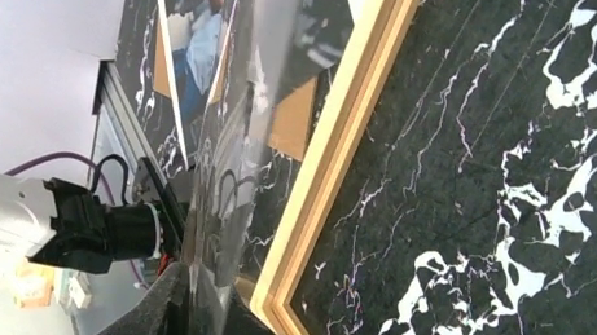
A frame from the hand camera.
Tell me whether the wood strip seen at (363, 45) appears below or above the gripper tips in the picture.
above
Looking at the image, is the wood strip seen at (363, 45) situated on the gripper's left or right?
right
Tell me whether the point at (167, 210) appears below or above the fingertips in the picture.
above
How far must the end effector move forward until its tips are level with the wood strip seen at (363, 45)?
0.18 metres
